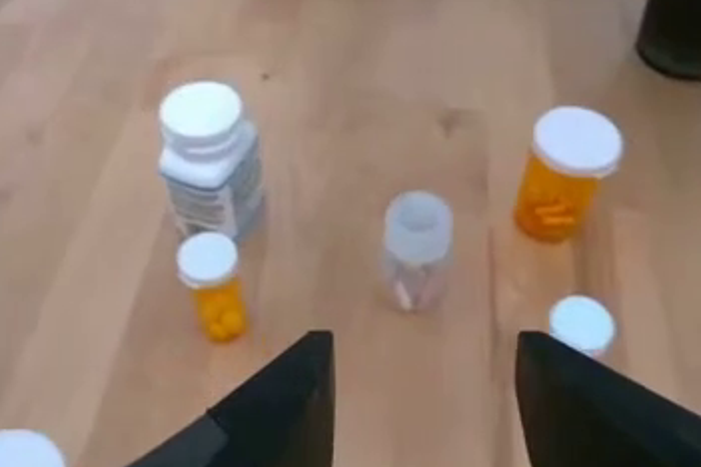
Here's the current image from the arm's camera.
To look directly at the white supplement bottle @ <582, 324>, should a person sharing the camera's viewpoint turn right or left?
Right.
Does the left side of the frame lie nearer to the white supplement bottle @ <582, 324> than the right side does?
No.
